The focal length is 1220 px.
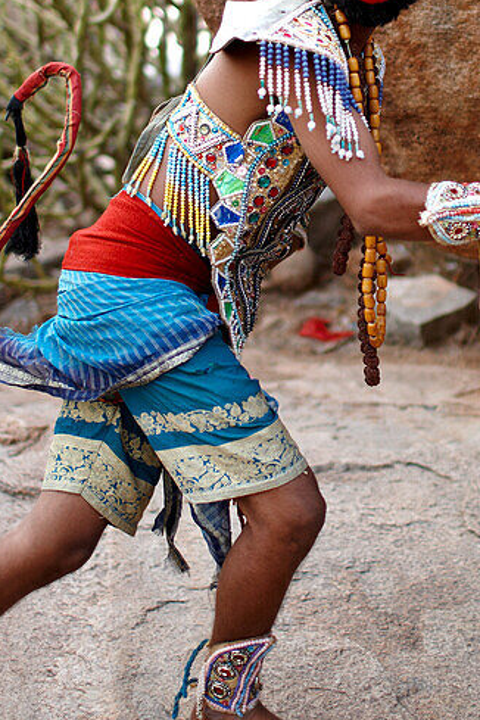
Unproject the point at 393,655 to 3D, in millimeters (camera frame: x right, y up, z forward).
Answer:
(313, -592, 2549)

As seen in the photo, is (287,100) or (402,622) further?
(402,622)

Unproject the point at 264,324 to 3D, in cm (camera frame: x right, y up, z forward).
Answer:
(11, 16, 557)

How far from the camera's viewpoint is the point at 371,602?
109 inches

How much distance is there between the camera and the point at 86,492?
2152 mm

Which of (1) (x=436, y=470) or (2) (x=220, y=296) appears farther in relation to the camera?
(1) (x=436, y=470)

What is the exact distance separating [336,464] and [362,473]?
0.09 metres

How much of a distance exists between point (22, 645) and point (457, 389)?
2.19 meters

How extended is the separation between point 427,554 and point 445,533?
122 mm

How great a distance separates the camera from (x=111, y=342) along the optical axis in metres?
2.05

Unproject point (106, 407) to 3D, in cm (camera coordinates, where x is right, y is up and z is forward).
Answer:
(-23, -8, 219)

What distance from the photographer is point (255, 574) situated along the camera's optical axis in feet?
6.88

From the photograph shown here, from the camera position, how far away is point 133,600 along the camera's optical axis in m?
2.81

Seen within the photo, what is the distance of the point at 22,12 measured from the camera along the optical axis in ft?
21.9

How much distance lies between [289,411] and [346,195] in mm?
2188

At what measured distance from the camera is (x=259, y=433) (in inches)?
81.2

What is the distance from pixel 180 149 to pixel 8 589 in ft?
2.58

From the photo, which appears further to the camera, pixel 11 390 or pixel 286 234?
pixel 11 390

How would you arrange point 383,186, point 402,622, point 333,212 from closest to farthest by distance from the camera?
point 383,186
point 402,622
point 333,212

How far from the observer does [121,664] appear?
8.39 ft

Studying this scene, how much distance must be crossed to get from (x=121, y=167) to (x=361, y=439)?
8.94 feet

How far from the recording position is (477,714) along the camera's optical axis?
92.5 inches

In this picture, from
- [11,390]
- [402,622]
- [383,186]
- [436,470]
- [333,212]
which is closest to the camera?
[383,186]
